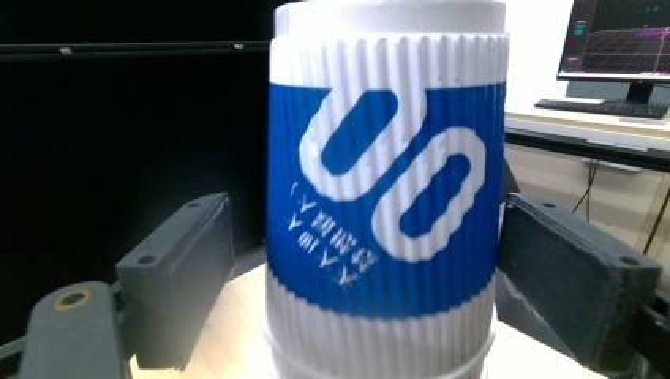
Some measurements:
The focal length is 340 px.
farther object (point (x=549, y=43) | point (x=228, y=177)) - Point (x=549, y=43).
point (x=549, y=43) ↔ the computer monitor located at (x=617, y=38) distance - 1.54 m.
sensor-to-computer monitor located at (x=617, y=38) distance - 1.38 m.
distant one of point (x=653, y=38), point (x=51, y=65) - Point (x=653, y=38).
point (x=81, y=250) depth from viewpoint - 1.09 m.
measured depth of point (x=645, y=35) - 1.33 m.
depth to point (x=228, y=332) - 0.49 m.
